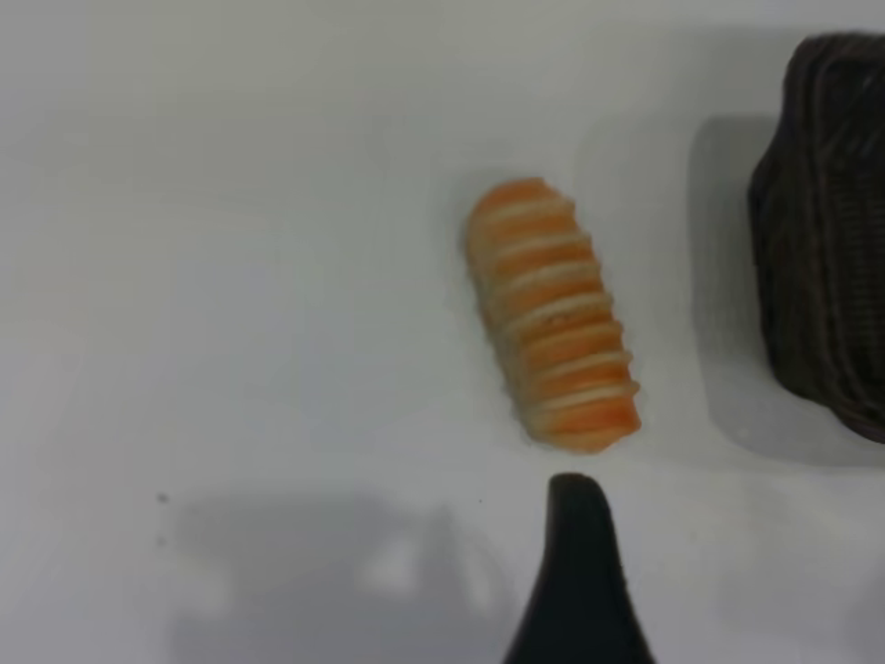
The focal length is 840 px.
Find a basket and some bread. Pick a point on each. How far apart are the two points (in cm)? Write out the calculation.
Basket: pixel (828, 235), depth ≈ 37.8 cm
Bread: pixel (555, 332), depth ≈ 41.0 cm
Gap across the image ≈ 12.4 cm
Depth gap = 41.0 - 37.8 = 3.2 cm
Total distance = sqrt(gap across the image^2 + depth gap^2) = sqrt(12.4^2 + 3.2^2) = 12.8 cm
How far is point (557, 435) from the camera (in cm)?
40.7
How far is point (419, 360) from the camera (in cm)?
44.0
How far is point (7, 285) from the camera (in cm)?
42.3
